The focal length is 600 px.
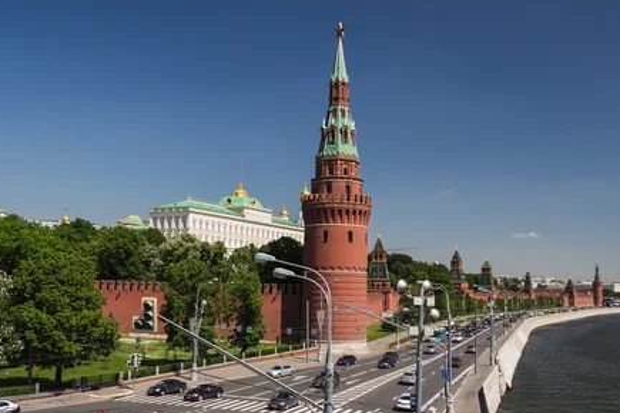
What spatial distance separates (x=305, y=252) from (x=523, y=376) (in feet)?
94.4

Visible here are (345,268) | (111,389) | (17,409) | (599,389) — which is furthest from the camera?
(345,268)

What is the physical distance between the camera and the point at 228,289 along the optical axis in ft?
195

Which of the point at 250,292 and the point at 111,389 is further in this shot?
the point at 250,292

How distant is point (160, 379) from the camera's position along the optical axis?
49.8 metres

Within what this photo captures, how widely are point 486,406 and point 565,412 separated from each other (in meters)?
15.7

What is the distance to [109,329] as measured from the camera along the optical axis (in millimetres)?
45431

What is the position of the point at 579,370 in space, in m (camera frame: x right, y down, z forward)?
(31.96, 19.54, 69.47)

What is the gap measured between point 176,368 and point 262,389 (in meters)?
10.9

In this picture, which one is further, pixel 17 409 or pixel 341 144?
pixel 341 144

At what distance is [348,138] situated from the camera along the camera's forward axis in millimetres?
71797

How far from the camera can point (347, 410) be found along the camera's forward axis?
1484 inches

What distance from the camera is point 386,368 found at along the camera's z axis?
2287 inches

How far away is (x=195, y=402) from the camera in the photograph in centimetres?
4073

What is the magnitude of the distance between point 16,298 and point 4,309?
3.98 ft

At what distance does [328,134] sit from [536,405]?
37.9 m

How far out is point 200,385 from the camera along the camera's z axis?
1734 inches

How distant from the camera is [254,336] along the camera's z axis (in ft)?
196

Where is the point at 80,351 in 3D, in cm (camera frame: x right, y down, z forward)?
(-1655, 1048, 4402)

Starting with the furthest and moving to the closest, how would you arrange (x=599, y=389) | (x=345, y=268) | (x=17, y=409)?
(x=345, y=268)
(x=599, y=389)
(x=17, y=409)

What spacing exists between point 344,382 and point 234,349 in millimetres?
16728

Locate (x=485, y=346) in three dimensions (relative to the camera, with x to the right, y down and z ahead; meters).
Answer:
(22.45, 17.98, 75.60)

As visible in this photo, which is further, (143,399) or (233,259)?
(233,259)
